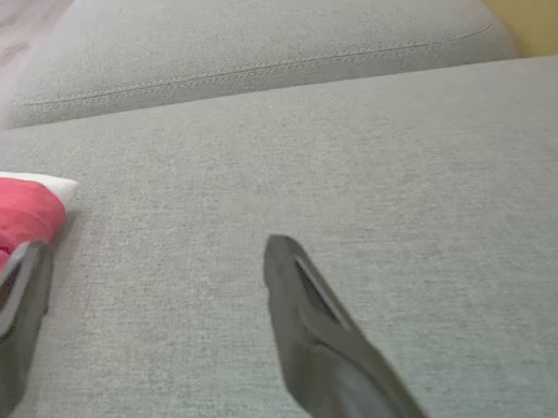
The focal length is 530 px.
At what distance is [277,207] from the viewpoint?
25.6 cm

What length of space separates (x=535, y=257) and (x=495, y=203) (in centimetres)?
3.5

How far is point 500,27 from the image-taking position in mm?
595

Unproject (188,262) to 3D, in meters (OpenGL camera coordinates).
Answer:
(-0.038, -0.023, -0.225)

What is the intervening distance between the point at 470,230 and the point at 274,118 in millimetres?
146

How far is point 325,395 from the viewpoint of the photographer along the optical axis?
0.274ft

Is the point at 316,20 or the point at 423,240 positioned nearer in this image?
the point at 423,240

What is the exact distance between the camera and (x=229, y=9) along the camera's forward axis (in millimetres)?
615

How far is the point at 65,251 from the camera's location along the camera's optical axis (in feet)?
0.762

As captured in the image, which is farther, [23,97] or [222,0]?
[222,0]

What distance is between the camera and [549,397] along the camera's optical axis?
17.8 cm

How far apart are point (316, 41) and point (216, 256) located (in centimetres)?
38.6

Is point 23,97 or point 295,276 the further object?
point 23,97

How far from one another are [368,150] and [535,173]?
7.4 cm

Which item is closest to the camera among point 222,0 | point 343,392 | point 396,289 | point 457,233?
point 343,392

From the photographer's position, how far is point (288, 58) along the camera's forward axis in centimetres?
54.9

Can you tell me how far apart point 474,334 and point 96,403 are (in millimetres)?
130

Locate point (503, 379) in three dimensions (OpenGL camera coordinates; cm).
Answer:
(6.8, -5.3, -18.2)

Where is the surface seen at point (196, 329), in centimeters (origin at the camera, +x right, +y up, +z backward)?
(-3.0, -4.5, -19.6)

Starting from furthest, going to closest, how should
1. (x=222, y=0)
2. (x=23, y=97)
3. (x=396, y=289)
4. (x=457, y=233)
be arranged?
1. (x=222, y=0)
2. (x=23, y=97)
3. (x=457, y=233)
4. (x=396, y=289)

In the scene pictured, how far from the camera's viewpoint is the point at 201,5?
2.078 feet

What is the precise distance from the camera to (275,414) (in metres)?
0.171

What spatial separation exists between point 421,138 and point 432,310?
0.128 metres
